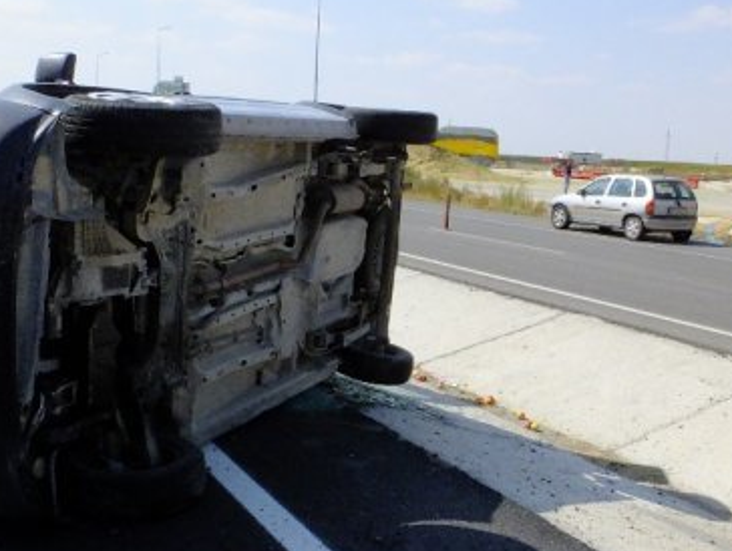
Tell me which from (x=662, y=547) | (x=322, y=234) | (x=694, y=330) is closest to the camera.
(x=662, y=547)

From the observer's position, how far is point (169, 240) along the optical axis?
396 centimetres

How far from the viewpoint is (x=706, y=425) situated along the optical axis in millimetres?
6034

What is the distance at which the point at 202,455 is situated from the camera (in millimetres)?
4032

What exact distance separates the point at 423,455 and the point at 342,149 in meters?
1.77

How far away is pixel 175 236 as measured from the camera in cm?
399

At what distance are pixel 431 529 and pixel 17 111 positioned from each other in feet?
8.12

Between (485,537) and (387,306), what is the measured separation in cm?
212

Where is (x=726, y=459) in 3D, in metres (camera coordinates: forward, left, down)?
(5.59, -2.11, 1.08)

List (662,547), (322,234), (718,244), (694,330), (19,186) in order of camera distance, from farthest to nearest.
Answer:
(718,244)
(694,330)
(322,234)
(662,547)
(19,186)

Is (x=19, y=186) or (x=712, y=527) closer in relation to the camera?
(x=19, y=186)

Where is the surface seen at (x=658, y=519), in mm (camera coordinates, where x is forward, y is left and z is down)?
(4669, -1440, 1208)

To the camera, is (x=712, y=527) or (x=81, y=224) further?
(x=712, y=527)

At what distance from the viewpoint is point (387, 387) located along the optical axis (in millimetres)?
6648

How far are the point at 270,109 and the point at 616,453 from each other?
3.03 meters

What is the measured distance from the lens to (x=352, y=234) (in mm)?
5634

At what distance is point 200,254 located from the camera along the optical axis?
14.0ft

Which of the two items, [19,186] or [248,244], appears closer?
[19,186]

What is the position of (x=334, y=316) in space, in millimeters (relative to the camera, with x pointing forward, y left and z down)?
(5752, 194, 254)

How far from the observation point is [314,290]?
5.34 metres

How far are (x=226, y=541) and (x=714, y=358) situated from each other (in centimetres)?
446

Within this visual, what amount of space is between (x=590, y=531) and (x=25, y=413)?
2.58 m

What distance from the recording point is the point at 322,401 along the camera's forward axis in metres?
6.10
